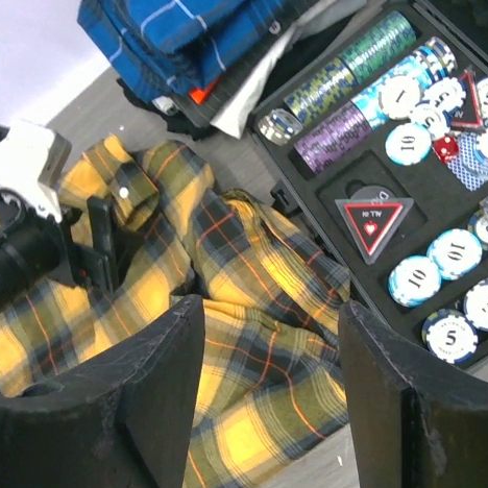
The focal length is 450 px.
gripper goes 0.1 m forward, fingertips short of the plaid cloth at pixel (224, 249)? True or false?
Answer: True.
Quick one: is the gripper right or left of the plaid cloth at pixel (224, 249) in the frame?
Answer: Right.
